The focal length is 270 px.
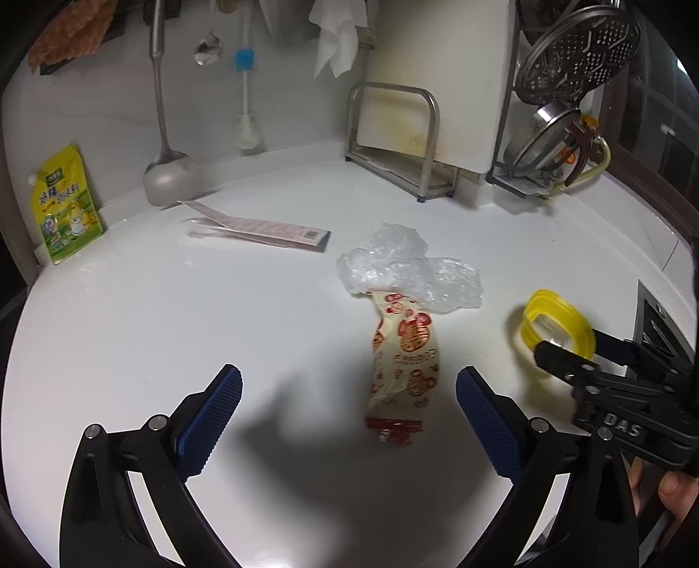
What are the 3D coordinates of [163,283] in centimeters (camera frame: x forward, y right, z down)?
(22.7, -19.1, -0.9)

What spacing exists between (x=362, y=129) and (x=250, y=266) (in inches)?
13.60

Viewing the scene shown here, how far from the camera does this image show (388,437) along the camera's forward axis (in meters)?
0.128

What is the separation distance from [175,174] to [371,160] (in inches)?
12.81

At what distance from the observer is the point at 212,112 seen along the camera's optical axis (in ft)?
1.031

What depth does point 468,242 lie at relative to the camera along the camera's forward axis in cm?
30.5

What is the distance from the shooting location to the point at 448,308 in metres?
0.223

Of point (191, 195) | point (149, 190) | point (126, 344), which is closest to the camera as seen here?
point (126, 344)

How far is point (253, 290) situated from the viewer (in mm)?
227

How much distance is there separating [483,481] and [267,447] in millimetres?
136

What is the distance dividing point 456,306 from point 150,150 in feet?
1.571

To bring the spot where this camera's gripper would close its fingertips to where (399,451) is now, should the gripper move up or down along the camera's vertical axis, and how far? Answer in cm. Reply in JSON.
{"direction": "down", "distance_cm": 6.1}

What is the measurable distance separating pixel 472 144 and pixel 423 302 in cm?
22.1

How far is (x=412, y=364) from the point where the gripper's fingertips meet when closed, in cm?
3.9

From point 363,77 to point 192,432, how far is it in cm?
56.0

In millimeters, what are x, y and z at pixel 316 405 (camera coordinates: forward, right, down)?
(159, -21, 72)

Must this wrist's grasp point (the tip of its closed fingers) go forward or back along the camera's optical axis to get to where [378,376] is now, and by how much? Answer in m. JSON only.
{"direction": "forward", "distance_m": 0.031}

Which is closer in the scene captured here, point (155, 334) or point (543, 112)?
point (155, 334)

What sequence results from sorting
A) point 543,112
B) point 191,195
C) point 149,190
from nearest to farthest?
point 543,112
point 149,190
point 191,195

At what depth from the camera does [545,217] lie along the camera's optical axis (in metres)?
0.407

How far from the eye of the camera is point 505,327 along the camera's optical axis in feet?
0.697

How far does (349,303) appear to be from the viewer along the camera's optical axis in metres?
0.223

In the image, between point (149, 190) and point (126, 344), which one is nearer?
point (126, 344)

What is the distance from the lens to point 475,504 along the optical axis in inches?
4.34

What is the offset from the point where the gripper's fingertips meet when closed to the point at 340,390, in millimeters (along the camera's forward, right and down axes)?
(38, -6, 29)

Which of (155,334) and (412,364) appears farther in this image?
(155,334)

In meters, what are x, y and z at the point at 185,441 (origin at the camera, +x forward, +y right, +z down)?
(0.059, -0.048, 0.044)
